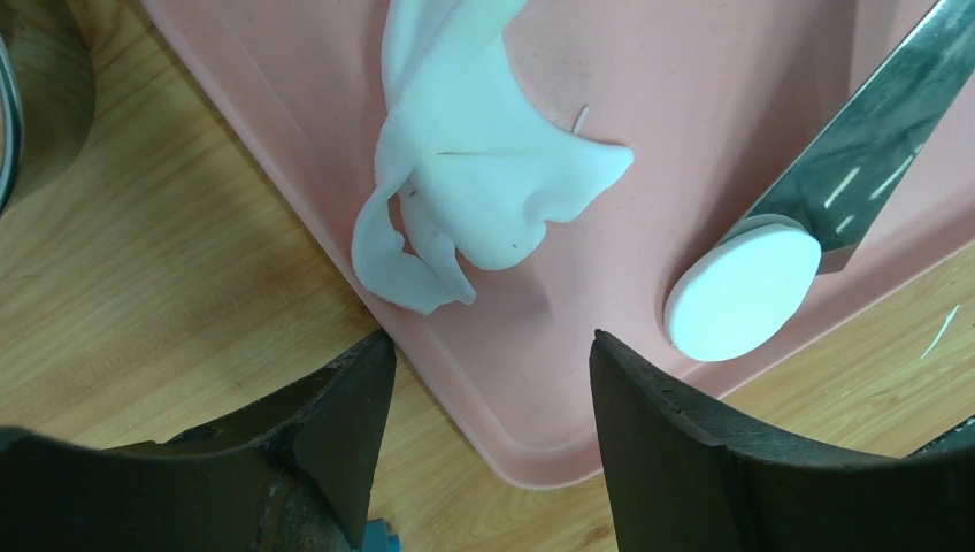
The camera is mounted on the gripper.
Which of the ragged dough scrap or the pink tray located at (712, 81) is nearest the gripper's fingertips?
That would be the ragged dough scrap.
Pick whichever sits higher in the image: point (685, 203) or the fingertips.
In the image, point (685, 203) appears higher than the fingertips.
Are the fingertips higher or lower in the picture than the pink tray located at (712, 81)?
In the picture, the fingertips appear lower than the pink tray located at (712, 81).
